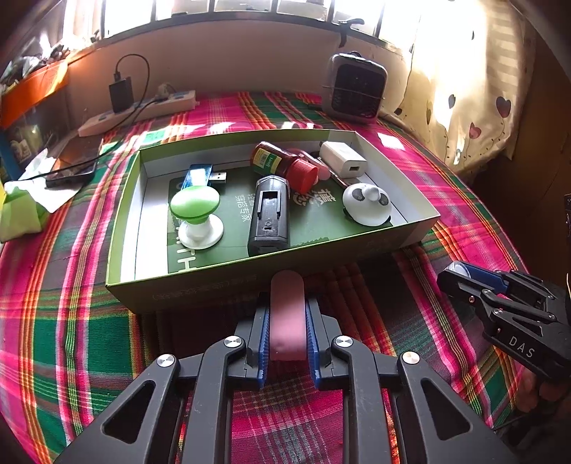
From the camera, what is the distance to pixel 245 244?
15.3 cm

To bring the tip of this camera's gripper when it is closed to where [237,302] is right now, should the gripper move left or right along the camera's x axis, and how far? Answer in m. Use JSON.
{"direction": "left", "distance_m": 0.028}

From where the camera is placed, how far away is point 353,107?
0.34 meters

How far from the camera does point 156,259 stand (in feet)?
0.44

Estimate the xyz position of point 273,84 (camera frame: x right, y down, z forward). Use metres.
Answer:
(-0.027, -0.388, 0.438)

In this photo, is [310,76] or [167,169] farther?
[310,76]

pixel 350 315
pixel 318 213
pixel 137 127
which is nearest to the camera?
pixel 350 315

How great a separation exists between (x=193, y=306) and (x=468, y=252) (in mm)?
272

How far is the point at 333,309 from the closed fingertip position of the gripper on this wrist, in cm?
3.2

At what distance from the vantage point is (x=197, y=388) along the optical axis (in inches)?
2.11

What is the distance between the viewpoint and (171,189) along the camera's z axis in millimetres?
180

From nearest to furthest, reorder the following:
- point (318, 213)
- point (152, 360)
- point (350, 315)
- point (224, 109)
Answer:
point (152, 360)
point (350, 315)
point (318, 213)
point (224, 109)

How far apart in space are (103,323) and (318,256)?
0.485 feet

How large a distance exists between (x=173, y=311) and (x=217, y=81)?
512 mm

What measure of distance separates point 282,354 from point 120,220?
12.7 cm

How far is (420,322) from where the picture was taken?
0.430 feet

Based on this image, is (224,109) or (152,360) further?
(224,109)

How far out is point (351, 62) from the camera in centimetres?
27.5

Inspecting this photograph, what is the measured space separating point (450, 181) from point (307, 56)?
1.410ft

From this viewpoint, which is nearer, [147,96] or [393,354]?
[393,354]

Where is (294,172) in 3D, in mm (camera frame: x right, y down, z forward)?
(8, -57, 174)

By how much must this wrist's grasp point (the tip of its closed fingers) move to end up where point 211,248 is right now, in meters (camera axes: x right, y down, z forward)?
(-0.050, -0.030, 0.015)

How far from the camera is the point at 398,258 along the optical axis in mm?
165

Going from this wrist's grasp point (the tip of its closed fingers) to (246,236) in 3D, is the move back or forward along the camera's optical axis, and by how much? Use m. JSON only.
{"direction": "forward", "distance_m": 0.027}

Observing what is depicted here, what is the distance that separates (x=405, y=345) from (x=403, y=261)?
72mm

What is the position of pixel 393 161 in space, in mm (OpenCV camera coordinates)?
(161, -121, 282)

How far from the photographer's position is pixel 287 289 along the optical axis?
0.371 feet
